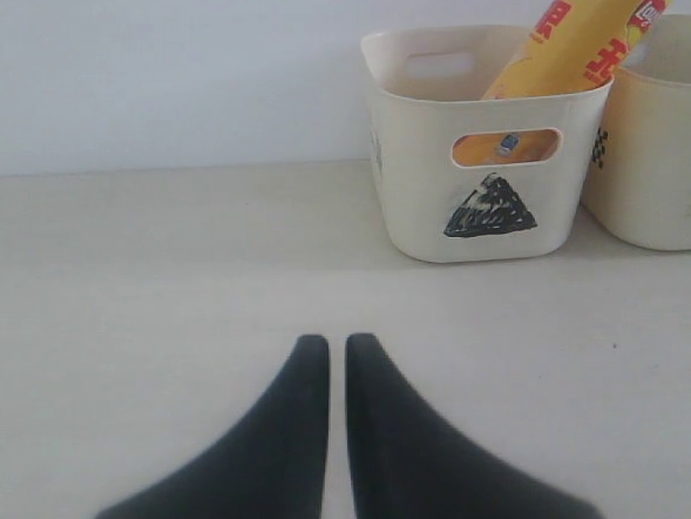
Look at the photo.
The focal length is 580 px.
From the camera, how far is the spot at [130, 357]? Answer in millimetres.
403 mm

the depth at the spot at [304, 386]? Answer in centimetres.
9.2 cm

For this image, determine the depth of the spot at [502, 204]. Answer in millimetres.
446 mm

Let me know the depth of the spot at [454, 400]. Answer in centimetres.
35.6 cm

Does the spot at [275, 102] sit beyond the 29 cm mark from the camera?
Yes

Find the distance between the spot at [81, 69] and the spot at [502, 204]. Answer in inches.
18.2 in

